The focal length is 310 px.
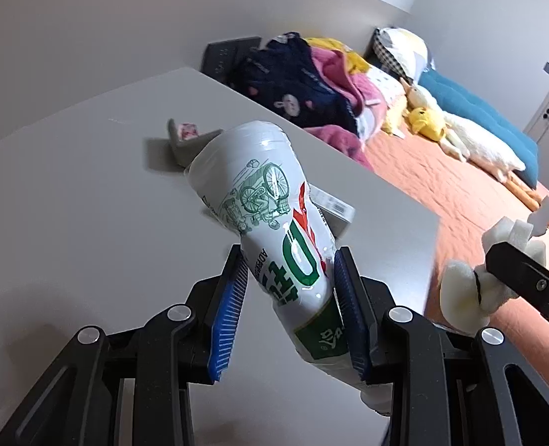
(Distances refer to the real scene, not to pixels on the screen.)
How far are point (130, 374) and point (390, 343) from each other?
0.071m

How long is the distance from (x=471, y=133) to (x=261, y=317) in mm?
1589

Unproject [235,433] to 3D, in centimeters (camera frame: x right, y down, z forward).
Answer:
(-2.9, 14.7, 17.6)

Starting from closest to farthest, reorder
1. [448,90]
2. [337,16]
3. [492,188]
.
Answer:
1. [337,16]
2. [492,188]
3. [448,90]

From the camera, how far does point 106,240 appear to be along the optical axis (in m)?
0.240

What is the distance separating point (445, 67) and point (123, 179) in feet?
9.530

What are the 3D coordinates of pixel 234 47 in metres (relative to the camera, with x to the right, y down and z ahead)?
(-0.087, -0.356, 0.551)

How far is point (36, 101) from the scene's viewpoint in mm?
274

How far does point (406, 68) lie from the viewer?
149.7 cm

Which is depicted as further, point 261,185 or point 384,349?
point 261,185

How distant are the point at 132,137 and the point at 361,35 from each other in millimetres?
1383

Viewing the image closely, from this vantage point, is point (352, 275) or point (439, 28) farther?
point (439, 28)

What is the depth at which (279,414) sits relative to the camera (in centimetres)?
19.3

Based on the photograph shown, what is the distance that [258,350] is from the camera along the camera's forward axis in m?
0.223

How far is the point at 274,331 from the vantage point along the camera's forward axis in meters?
0.238

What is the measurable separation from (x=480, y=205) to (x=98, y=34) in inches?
53.32

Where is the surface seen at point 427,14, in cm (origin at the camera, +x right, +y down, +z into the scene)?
(135.6, -183.2, 201.7)

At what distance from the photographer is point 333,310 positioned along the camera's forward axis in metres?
0.103

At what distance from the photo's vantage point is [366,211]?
1.205ft

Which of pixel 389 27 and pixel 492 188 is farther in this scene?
pixel 389 27

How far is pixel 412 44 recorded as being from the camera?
61.08 inches

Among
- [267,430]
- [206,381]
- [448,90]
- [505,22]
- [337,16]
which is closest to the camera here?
[206,381]

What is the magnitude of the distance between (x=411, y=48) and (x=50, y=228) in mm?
1985
